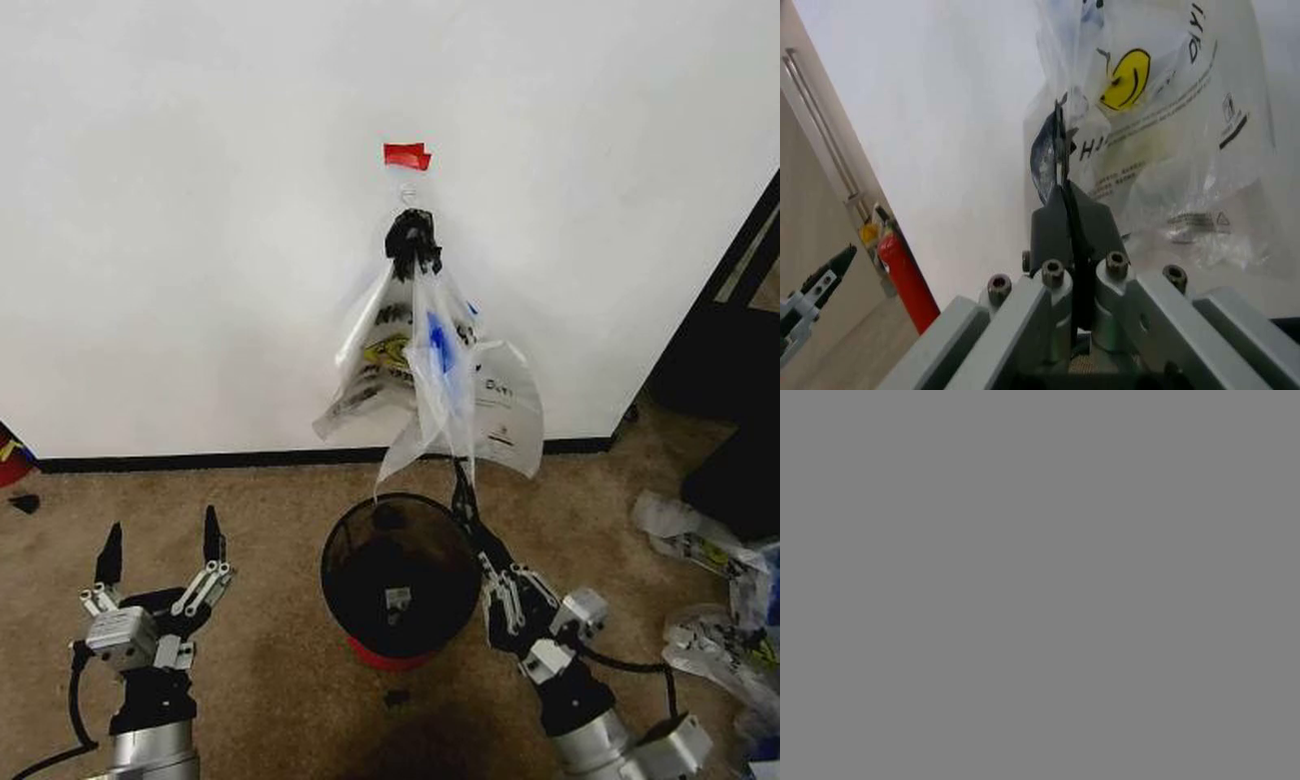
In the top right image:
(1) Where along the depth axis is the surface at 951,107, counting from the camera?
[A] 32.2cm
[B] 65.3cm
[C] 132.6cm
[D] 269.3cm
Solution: B
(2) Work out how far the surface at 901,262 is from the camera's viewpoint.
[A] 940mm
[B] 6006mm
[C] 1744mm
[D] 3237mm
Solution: A
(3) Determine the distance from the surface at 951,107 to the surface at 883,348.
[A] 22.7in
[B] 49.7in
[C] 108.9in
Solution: B
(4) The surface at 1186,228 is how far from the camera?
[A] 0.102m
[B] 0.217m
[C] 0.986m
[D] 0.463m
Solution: D
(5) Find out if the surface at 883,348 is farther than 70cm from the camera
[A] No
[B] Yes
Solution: B
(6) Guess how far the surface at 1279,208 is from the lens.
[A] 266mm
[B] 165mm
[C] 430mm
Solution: C
